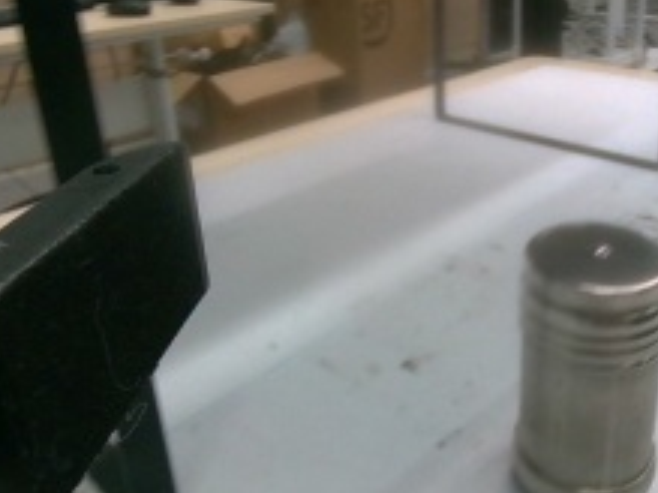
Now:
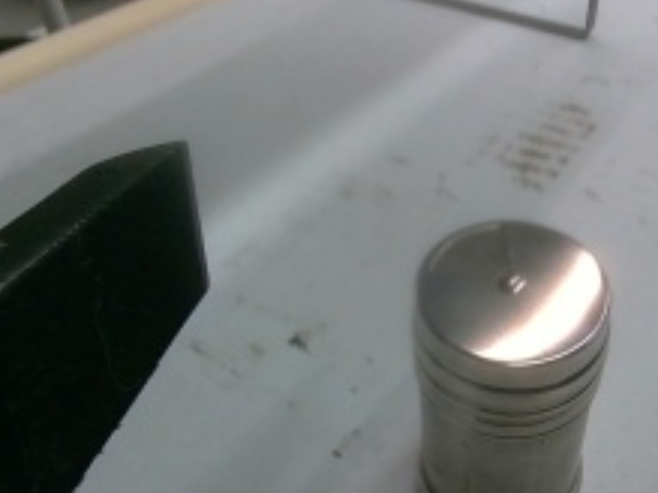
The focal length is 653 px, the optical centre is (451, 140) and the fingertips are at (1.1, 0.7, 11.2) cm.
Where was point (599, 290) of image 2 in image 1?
out of view
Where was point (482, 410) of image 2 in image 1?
[574, 339]
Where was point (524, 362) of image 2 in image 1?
[608, 290]
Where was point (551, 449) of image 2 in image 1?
[628, 391]
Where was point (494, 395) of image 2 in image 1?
[584, 324]
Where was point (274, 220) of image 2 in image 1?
[388, 283]
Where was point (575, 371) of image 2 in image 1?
[647, 312]
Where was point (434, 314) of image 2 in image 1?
[542, 262]
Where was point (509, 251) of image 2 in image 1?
[596, 234]
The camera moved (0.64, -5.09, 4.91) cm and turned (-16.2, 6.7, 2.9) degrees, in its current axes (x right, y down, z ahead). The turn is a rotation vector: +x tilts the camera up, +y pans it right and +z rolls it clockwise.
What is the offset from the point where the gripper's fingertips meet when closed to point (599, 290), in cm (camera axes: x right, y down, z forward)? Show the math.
Same point in image 1: out of view, so can't triangulate
Estimated depth: about 13.1 cm
Right of the camera = (x - centre x) * depth / focal length = (599 - 451) * 13.1 / 653 = 3.0 cm
Down from the camera = (y - centre y) * depth / focal length = (290 - 140) * 13.1 / 653 = 3.0 cm
From the fingertips = (right, down, depth) - fingertips = (3.0, 3.0, 13.1) - (1.1, 0.7, 11.2) = (1.9, 2.3, 1.9) cm
Between the fingers? no
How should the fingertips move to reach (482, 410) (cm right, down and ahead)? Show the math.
Same point in image 1: (574, 339)
Lens distortion: small
With the camera's turn undone = (574, 339) rotated by (16.2, -6.7, -2.9) degrees = (497, 143)
Parallax in y = 143 - 410 = -267 px
Pixels from centre = 143 - 140 = 3 px
Depth = (focal length * move down - pixels from centre * move ahead) / parallax = (653 * (-5.09) - 3 * 4.91) / (-267) = (-3323.77 - 14.73) / (-267) = -3338.5 / (-267) = 12.5 cm
Right of the camera = (x - centre x) * depth / focal length = (482 - 451) * 12.5 / 653 = 0.6 cm
Down from the camera = (y - centre y) * depth / focal length = (410 - 140) * 12.5 / 653 = 5.2 cm
From the fingertips = (right, down, depth) - fingertips = (0.6, 5.2, 12.5) - (1.1, 0.7, 11.2) = (-0.5, 4.5, 1.3) cm
Between the fingers? no
